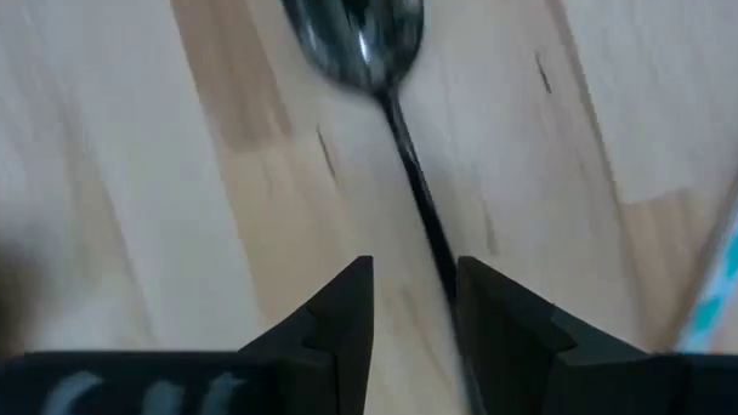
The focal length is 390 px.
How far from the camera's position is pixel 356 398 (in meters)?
0.08

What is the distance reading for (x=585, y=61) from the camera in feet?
0.44

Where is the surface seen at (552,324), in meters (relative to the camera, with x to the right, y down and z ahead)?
(0.032, 0.020, 0.067)

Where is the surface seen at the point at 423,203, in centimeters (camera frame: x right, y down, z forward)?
(1.9, -0.2, 14.0)

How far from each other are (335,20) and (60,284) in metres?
0.14

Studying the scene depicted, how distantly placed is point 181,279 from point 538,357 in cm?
13.0

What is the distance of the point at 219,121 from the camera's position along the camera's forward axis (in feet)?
0.48

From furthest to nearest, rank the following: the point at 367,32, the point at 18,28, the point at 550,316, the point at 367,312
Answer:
the point at 18,28, the point at 367,32, the point at 367,312, the point at 550,316

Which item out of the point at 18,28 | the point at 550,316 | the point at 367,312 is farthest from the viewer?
the point at 18,28

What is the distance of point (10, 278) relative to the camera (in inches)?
6.07

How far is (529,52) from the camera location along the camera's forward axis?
0.444 feet

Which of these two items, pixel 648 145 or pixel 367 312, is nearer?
pixel 367 312

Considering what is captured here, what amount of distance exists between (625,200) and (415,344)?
0.293 ft

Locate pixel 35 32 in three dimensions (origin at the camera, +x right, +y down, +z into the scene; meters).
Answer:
(-0.126, -0.066, 0.150)

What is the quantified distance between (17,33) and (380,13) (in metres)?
0.14

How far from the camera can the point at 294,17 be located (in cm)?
13.2

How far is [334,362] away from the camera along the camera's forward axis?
6.0 centimetres

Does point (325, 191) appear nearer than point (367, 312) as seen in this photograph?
No

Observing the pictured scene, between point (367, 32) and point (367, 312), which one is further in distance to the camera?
point (367, 32)

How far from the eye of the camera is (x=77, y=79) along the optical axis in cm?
14.9

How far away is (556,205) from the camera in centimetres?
13.6

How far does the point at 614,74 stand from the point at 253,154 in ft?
0.43

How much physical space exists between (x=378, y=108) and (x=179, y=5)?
0.08 m
